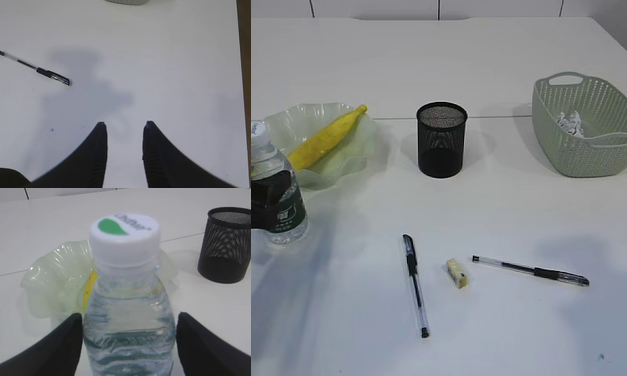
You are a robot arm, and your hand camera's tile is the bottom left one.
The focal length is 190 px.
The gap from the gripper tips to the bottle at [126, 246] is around 63 millimeters.
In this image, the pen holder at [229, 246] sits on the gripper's right.
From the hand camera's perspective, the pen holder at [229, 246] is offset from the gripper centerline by 8 millimeters up.
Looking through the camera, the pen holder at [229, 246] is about 294 millimeters away.
